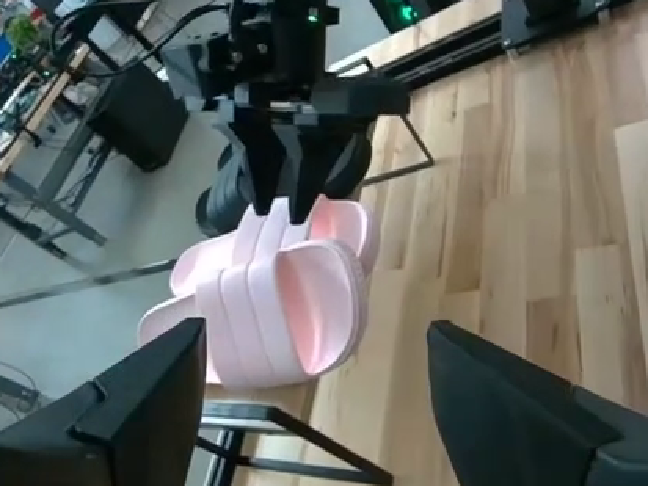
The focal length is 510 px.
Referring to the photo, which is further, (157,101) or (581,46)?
(157,101)

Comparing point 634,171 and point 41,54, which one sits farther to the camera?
point 41,54

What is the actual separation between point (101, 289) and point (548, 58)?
3052 mm

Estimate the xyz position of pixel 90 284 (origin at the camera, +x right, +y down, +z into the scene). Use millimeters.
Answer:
(-1578, 280, 3291)

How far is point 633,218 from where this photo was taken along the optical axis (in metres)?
0.491

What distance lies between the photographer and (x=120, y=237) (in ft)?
11.291

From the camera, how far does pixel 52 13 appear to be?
3.650 m

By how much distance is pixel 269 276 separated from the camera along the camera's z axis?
1.263ft

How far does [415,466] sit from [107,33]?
14.831 feet

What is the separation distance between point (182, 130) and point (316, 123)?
12.379ft

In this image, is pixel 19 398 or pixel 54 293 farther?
pixel 54 293

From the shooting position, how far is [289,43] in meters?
0.318

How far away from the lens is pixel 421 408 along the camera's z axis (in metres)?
0.498

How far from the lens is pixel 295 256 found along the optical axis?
1.287 ft

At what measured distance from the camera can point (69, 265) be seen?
3695 millimetres

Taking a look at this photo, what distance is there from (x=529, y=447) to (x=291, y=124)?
30.3 centimetres

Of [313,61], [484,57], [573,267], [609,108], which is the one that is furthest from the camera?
[484,57]

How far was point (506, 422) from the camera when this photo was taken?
76mm

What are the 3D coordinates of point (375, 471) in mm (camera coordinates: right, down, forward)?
(46, 206, 457)

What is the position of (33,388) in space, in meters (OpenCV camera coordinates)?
(-1.761, 0.881, 2.903)

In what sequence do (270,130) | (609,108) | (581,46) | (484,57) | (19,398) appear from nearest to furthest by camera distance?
(270,130), (609,108), (581,46), (484,57), (19,398)

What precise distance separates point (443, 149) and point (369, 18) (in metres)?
2.651

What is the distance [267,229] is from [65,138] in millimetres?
3598
